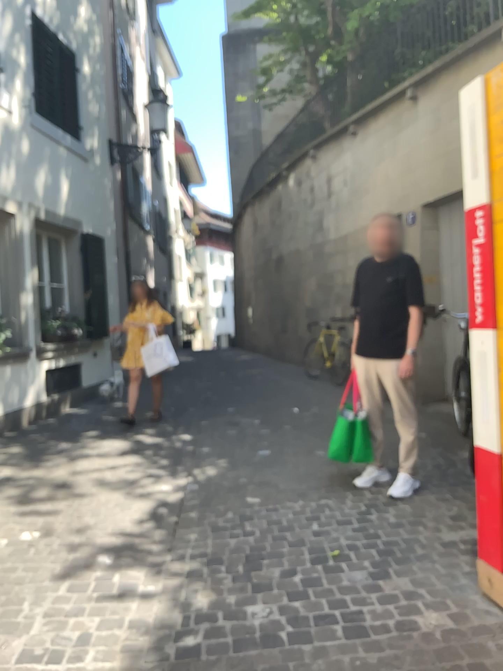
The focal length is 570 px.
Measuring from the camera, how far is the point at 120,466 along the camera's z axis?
4.83 meters

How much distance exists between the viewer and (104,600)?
260cm

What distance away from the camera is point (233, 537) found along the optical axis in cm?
322

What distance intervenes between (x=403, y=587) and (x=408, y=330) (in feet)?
5.60

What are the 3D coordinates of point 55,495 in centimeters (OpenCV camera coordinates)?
(-142, 116, 408)

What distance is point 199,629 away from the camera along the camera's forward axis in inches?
92.0

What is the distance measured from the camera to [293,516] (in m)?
3.47

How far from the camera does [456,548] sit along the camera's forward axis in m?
2.88

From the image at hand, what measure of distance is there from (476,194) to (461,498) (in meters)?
2.13

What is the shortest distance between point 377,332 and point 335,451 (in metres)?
0.94

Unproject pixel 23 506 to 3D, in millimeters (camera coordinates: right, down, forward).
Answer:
(-1554, 1169, 3855)

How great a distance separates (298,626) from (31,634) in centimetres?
109

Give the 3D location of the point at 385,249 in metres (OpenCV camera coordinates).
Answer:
(0.88, -0.56, 3.79)

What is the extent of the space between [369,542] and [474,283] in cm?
152

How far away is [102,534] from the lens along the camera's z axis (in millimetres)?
3363

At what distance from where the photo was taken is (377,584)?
2.59 metres

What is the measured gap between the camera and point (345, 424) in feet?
13.6
